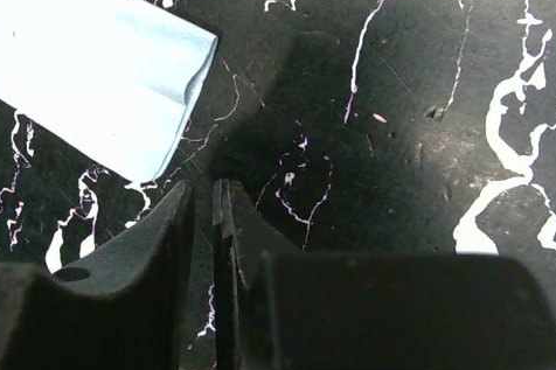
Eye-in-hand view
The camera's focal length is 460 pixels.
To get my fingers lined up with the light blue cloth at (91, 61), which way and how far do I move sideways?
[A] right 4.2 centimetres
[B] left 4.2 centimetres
B
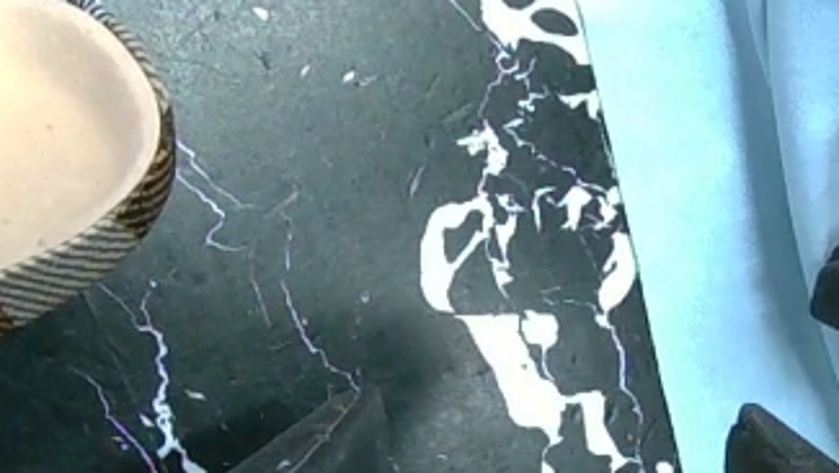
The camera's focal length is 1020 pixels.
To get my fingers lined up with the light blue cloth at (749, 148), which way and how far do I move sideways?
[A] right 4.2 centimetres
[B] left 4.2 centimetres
A
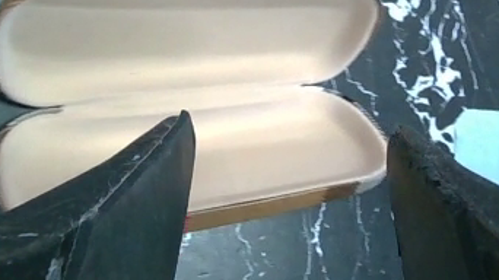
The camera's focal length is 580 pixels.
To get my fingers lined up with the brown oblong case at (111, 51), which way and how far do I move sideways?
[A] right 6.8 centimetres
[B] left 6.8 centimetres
B
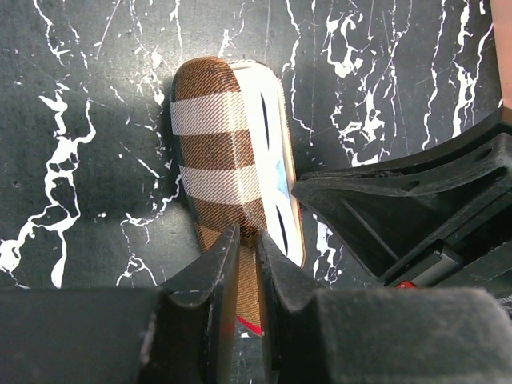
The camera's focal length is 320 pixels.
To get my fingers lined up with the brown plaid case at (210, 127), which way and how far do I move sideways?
left 1.8 centimetres
